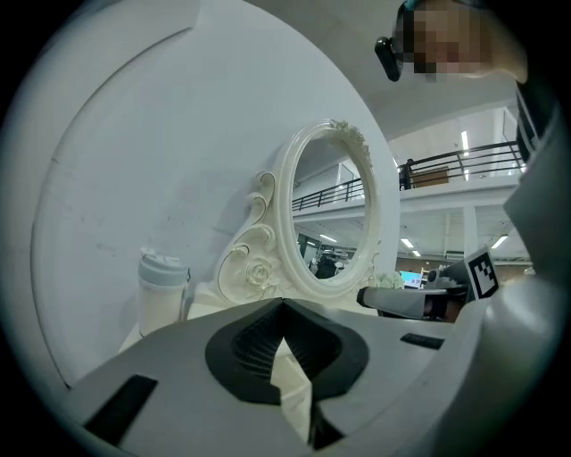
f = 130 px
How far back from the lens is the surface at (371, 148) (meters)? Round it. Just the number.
0.74
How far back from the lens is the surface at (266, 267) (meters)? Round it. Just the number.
0.29
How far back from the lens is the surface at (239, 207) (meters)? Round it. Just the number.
0.34
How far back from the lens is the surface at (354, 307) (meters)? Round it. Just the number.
0.49
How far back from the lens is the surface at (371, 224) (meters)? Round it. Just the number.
0.58
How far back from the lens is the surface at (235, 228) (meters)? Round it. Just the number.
0.33
